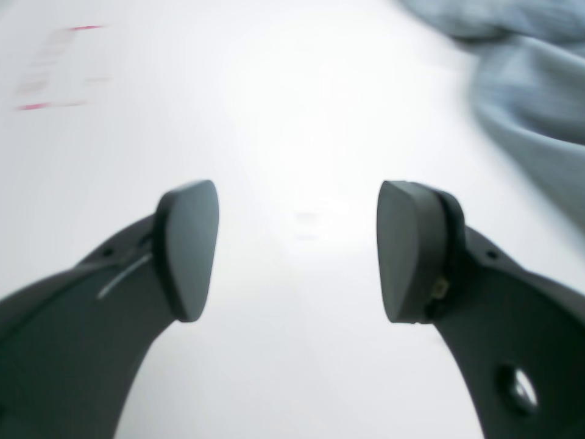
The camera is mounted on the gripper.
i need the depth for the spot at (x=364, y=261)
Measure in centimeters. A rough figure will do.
Its depth is about 21 centimetres.

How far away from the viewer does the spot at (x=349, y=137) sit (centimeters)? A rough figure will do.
Somewhere near 26 centimetres.

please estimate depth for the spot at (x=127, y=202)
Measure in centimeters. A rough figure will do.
It's 25 centimetres away.

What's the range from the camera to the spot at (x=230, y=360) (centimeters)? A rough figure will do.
It's roughly 19 centimetres from the lens.

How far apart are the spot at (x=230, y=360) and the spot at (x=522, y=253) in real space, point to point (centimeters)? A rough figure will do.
~19 centimetres

